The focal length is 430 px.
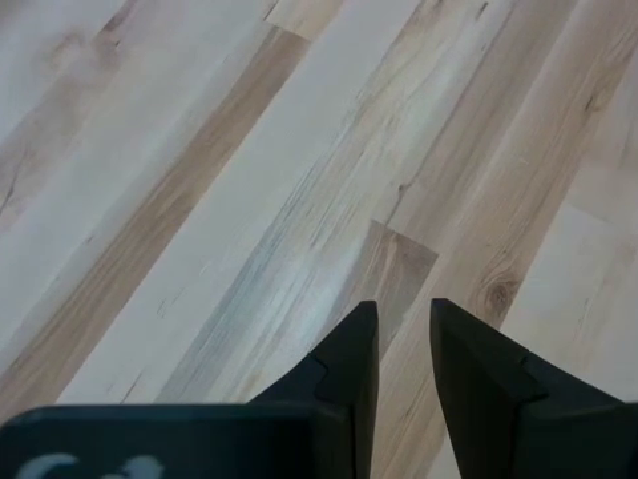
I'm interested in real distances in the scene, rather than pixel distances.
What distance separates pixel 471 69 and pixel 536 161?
0.070 metres

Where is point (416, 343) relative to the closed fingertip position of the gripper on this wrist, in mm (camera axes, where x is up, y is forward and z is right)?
(-32, 103, 28)

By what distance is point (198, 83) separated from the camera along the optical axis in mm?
277

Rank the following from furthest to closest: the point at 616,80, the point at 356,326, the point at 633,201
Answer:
the point at 616,80, the point at 633,201, the point at 356,326

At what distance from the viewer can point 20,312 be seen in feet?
0.812

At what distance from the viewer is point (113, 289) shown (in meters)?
0.244

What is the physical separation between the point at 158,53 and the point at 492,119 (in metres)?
0.214

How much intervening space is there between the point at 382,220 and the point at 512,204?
0.071 m

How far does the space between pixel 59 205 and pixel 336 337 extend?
0.791ft

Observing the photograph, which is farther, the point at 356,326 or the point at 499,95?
the point at 499,95

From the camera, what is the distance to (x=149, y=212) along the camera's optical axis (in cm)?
25.4

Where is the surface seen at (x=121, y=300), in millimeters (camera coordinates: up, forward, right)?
(-33, 241, -105)

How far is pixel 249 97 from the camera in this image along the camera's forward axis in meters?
0.268

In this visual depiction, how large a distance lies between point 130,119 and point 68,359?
0.143m

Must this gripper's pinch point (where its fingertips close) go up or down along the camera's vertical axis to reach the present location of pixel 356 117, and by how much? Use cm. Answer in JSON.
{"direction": "up", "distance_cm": 9.2}

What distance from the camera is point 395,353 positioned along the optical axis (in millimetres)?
211

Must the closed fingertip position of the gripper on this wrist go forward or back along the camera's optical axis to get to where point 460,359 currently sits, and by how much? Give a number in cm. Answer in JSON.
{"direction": "back", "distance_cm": 3.1}

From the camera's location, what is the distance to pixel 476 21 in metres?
0.262

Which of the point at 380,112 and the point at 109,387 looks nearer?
the point at 109,387

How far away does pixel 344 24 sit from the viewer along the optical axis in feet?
0.901

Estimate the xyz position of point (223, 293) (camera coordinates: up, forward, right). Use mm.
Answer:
(-29, 234, -49)

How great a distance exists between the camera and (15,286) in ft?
0.829

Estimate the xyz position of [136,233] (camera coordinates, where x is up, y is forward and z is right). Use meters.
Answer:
(0.003, 0.252, -0.101)

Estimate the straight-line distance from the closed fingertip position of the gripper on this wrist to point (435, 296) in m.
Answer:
0.115

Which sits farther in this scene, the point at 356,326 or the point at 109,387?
the point at 109,387

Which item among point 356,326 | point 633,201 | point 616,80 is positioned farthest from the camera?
point 616,80

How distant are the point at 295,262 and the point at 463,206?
95 mm
